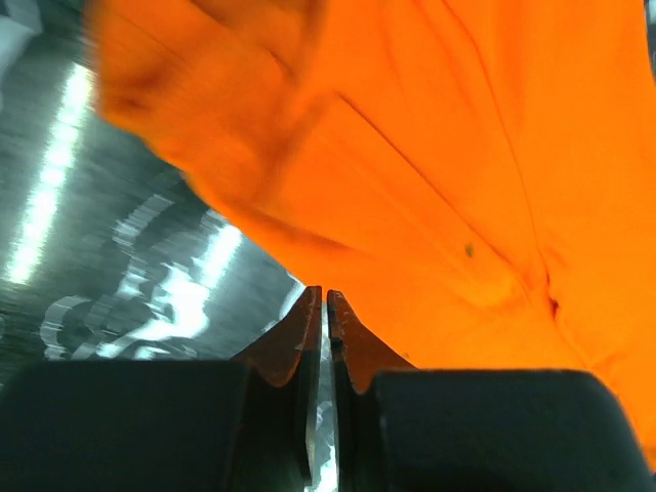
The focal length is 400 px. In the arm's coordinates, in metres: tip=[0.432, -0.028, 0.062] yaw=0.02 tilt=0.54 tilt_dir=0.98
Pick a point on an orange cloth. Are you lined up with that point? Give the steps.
Orange cloth: pixel (443, 161)
Where the gripper would land: (294, 253)
Error right in the picture ≈ 0.067 m
Error up in the picture ≈ 0.042 m
Picture right, in the arm's axes = (cos(yaw), sin(yaw)) = (cos(0.02), sin(0.02)) = (1.000, 0.020)
Picture up, in the arm's axes = (-sin(yaw), cos(yaw)) = (-0.020, 1.000)
Move = error right × picture right + error up × picture up = 0.067 × (1.000, 0.020) + 0.042 × (-0.020, 1.000) = (0.066, 0.043) m
Goal = tip + move = (0.432, -0.028) + (0.066, 0.043) = (0.498, 0.015) m
Distance to move = √(0.066² + 0.043²) = 0.079 m
Lined up (within 0.02 m)? 0.079 ≥ 0.02, so no
